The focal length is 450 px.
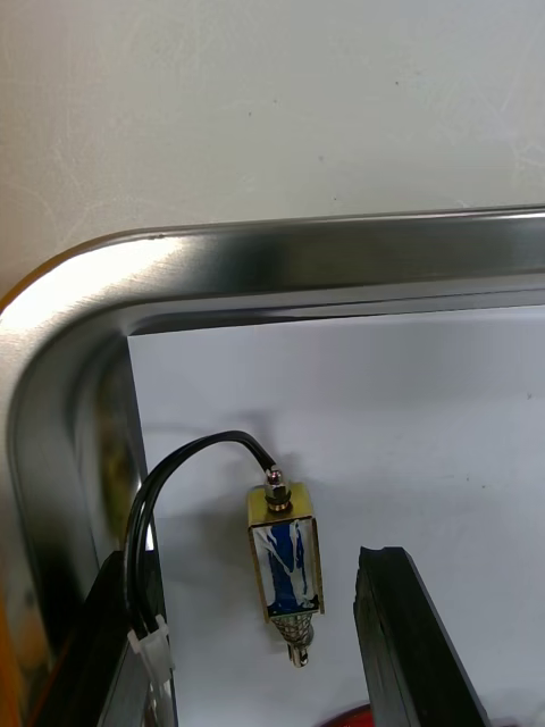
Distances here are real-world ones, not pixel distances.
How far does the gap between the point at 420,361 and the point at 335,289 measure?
45 mm

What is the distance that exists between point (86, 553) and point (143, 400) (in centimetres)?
3.7

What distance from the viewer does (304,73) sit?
0.099m

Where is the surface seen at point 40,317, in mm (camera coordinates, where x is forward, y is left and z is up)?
(74, 37, 6)

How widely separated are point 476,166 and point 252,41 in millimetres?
59

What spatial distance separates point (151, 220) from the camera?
0.334 ft

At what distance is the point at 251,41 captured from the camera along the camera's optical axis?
0.316ft

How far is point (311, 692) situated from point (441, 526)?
0.064 meters

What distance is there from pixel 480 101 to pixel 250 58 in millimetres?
55

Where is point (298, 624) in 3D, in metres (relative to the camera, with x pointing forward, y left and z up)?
(0.113, -0.009, -0.069)

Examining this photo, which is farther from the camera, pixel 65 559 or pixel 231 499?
pixel 231 499

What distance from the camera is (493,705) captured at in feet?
0.457

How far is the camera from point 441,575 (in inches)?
5.00

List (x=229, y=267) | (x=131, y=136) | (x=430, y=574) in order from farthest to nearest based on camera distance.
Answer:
1. (x=430, y=574)
2. (x=131, y=136)
3. (x=229, y=267)

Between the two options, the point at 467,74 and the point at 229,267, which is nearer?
the point at 229,267

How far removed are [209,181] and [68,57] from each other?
0.038m

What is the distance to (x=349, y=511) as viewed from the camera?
0.393 feet

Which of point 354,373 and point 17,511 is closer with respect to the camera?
point 17,511

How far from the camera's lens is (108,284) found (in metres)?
0.074

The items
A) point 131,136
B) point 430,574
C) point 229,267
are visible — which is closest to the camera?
point 229,267

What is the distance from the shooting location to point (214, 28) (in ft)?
0.312

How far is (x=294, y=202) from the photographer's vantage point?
104 mm

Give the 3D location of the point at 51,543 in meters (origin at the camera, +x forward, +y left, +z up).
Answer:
(0.090, 0.043, -0.039)
